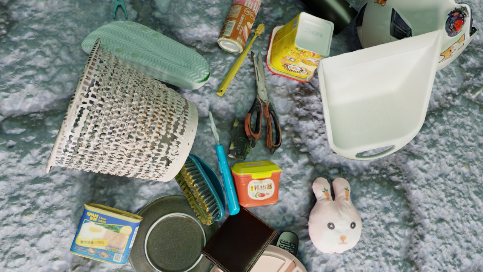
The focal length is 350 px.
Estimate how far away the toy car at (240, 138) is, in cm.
70.9
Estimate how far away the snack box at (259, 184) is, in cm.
68.8
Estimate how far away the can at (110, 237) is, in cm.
61.0
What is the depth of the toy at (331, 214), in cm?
73.6
